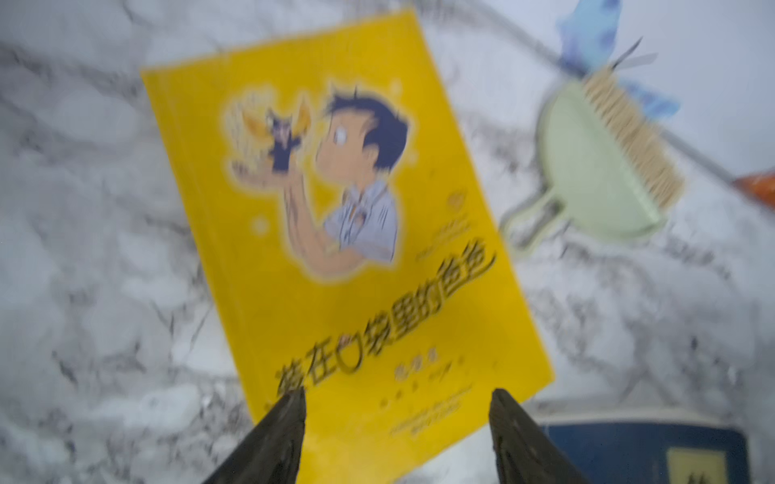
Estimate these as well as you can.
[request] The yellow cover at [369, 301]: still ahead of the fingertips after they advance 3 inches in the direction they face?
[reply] no
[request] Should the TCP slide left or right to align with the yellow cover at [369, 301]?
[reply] left
